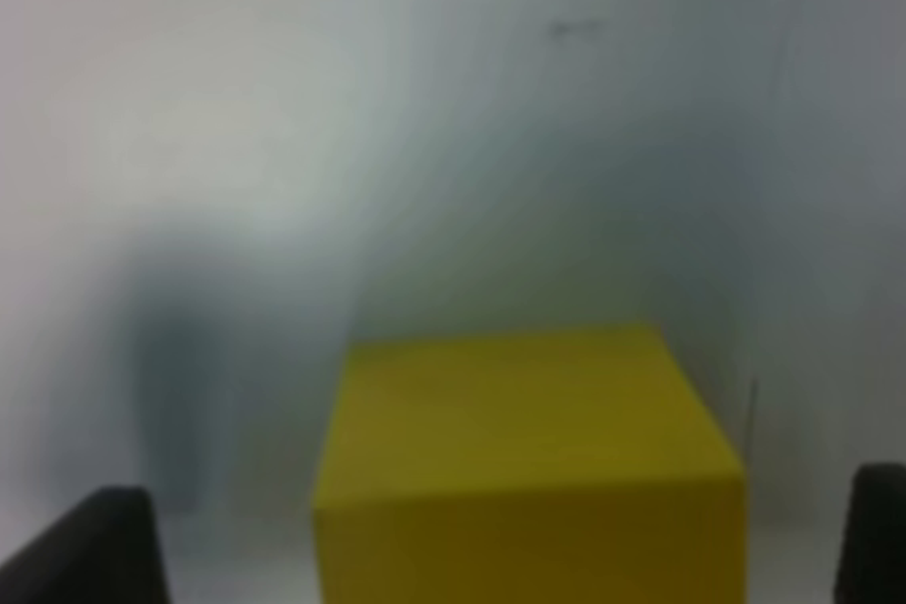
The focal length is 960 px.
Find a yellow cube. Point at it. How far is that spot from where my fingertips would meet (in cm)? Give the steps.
Where the fingertips would meet: pixel (490, 531), depth: about 12.0 cm
Yellow cube: pixel (531, 485), depth: about 8.4 cm
Forward = object depth - fingertip depth = 8.4 - 12.0 = -3.6 cm
Right of the fingertips: about 0.2 cm
Down from the fingertips: about -1.3 cm
Distance = sqrt(forward^2 + right^2 + down^2) = sqrt((-3.6)^2 + 0.2^2 + (-1.3)^2) = 3.8 cm
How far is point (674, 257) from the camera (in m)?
0.112
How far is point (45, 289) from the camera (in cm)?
11.1
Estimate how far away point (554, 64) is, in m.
0.106
